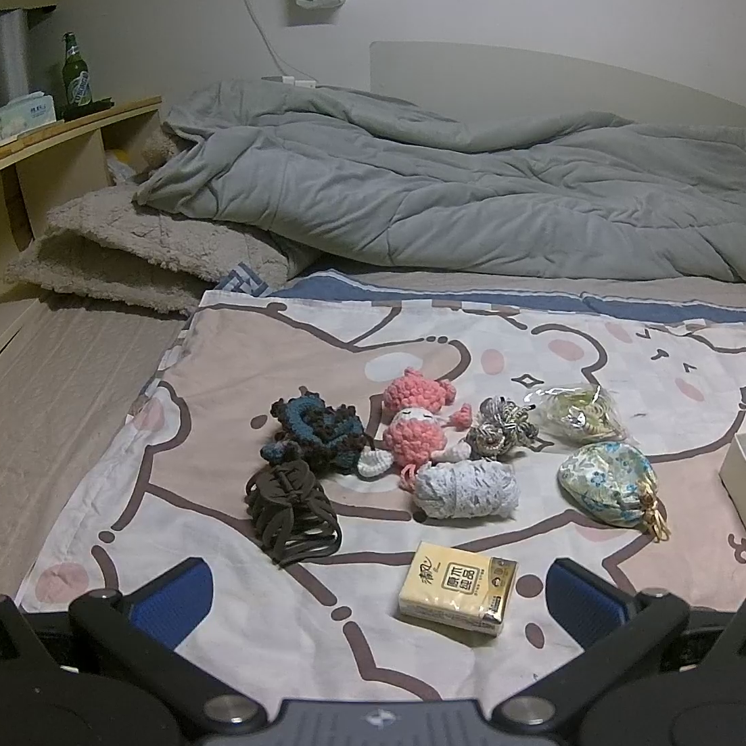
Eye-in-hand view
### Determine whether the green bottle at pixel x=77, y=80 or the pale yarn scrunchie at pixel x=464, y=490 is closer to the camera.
The pale yarn scrunchie.

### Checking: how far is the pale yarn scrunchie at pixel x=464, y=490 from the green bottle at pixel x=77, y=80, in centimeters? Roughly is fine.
Roughly 133 cm.

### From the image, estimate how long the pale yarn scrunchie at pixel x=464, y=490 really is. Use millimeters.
Roughly 83 mm.

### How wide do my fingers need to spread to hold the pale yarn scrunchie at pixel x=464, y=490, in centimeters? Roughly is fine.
Roughly 4 cm.

